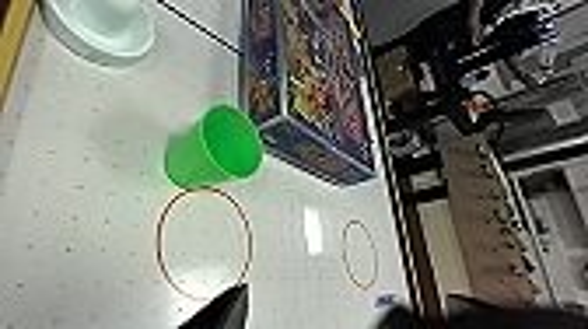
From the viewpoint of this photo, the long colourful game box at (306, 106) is 0.446 metres away.
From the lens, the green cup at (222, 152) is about 0.368 metres away.
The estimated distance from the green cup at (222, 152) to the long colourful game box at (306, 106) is 0.144 metres.
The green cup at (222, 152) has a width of 0.099 metres.
